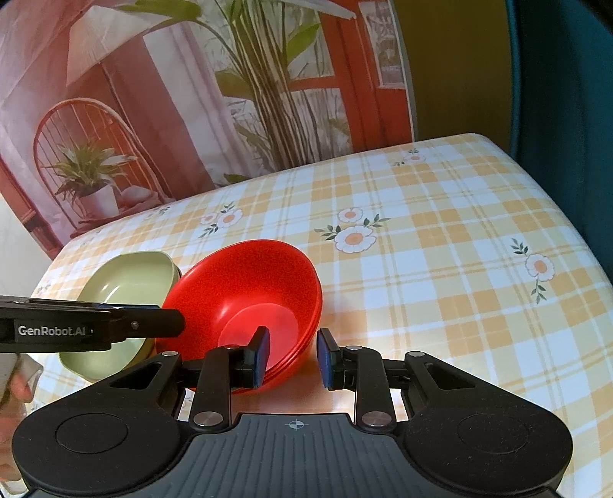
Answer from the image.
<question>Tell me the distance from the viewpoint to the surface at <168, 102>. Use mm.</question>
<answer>Around 421 millimetres</answer>
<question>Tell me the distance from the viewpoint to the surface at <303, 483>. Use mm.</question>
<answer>Around 39 millimetres</answer>
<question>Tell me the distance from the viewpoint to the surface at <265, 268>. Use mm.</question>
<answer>Around 194 millimetres</answer>
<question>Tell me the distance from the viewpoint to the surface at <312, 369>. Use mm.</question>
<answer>Around 186 millimetres</answer>
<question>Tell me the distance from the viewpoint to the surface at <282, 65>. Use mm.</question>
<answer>Around 361 millimetres</answer>
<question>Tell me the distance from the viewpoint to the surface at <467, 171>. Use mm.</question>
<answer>Around 290 millimetres</answer>
